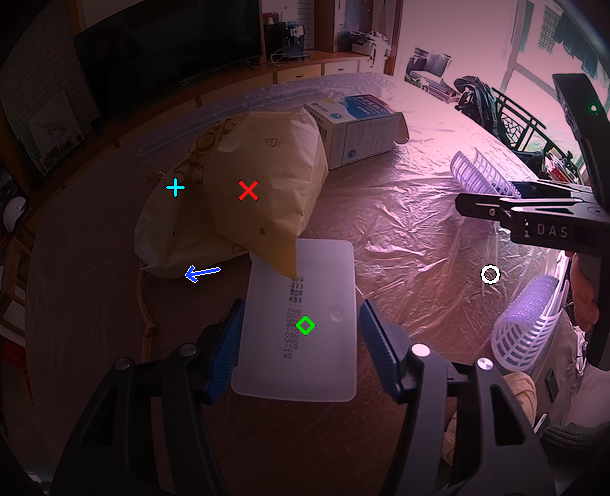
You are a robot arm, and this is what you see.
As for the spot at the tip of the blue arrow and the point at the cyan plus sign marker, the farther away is the spot at the tip of the blue arrow.
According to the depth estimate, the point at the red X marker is 3.7in from the camera.
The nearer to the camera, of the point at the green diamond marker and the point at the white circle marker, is the point at the green diamond marker.
